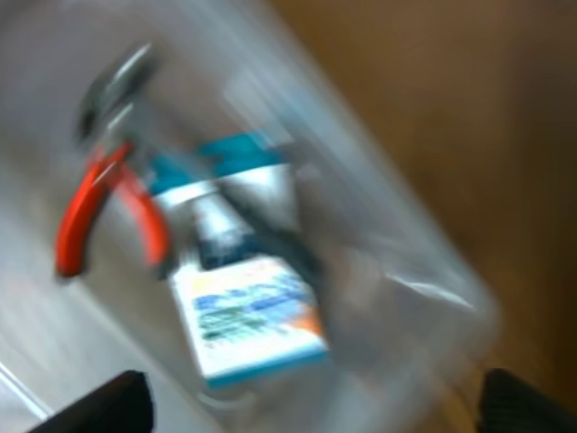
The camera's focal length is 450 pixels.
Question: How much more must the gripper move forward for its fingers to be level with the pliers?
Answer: 20.9 cm

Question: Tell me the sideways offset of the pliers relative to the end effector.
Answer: left: 12.9 cm

